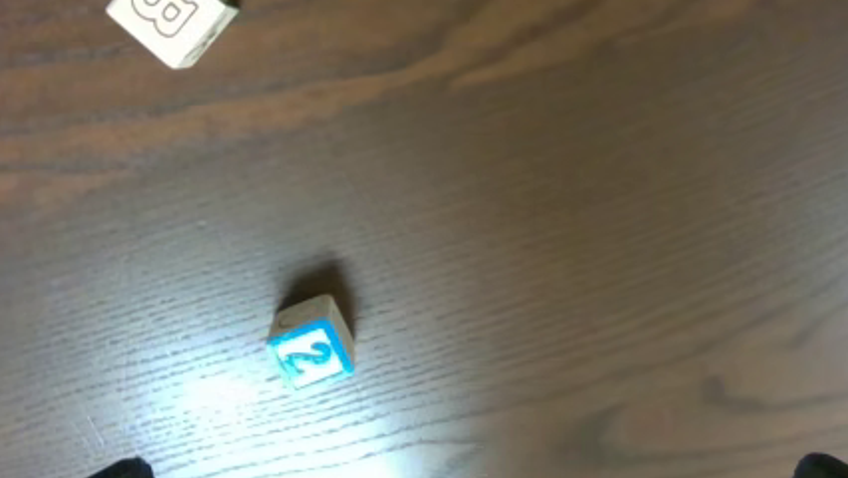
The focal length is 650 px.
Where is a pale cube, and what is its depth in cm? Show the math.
Position in the image: (313, 341)
Edge pixels: (297, 306), (324, 379)
Span in the image = √((324 − 297)² + (379 − 306)²) = 78 px
Actual span ≈ 3.5 cm
Depth = focal length × actual span ÷ span in the image = 650 × 3.5 ÷ 78 = 29.2 cm
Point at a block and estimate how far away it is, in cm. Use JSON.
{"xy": [172, 10], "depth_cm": 22.8}
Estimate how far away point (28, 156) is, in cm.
26.4
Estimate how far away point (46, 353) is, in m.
0.290
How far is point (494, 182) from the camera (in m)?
0.298
